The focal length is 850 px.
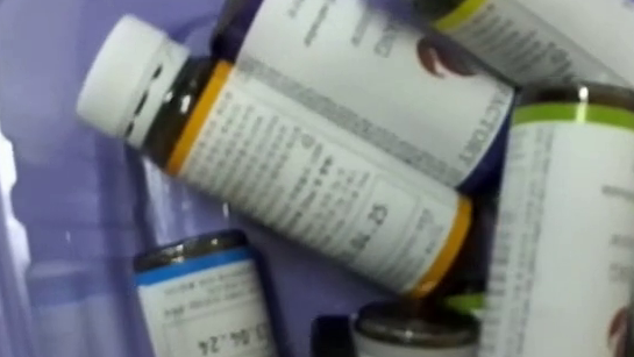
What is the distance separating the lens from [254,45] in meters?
0.16

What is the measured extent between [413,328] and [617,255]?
0.04 metres

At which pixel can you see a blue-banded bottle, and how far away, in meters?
(211, 325), 0.154 meters

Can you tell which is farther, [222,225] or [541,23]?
[222,225]

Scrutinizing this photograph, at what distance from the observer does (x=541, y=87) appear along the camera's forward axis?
149 millimetres

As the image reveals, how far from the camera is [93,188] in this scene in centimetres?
18.7

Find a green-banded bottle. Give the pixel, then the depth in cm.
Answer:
[560, 273], 13.8 cm

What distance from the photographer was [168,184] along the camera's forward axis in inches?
7.18

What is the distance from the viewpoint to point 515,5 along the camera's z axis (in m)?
0.15

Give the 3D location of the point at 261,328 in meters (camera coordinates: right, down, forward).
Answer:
(-0.010, 0.028, 0.158)

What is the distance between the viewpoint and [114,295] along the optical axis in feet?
0.61

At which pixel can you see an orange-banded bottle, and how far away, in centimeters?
(298, 168), 15.4 centimeters

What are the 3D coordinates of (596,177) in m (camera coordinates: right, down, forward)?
(0.046, 0.000, 0.141)

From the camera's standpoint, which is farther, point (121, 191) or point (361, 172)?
point (121, 191)

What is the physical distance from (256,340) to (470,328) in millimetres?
39

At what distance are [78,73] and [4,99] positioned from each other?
17mm

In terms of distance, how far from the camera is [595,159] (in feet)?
0.46

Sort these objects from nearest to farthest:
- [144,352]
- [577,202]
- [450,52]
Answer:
[577,202]
[450,52]
[144,352]

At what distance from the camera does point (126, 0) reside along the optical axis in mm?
191

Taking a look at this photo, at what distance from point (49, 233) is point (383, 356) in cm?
8.2
